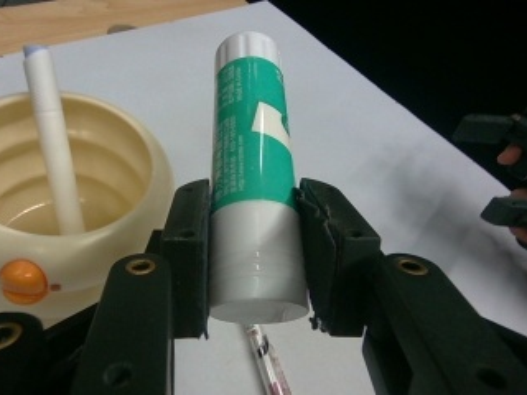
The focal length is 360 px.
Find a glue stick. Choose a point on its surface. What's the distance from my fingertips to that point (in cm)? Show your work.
Where the fingertips would meet: pixel (251, 221), depth: about 11.4 cm
Glue stick: pixel (256, 259), depth: about 8.3 cm
Forward = object depth - fingertip depth = 8.3 - 11.4 = -3.1 cm
Right of the fingertips: about -0.1 cm
Down from the fingertips: about 0.7 cm
Straight-line distance = sqrt(forward^2 + right^2 + down^2) = sqrt((-3.1)^2 + (-0.1)^2 + 0.7^2) = 3.2 cm
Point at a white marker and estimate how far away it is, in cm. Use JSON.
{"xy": [45, 92], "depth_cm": 15.2}
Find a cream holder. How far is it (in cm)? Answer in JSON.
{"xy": [32, 270], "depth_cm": 12.8}
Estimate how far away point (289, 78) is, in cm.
43.9
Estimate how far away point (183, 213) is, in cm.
8.6
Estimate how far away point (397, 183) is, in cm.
38.7
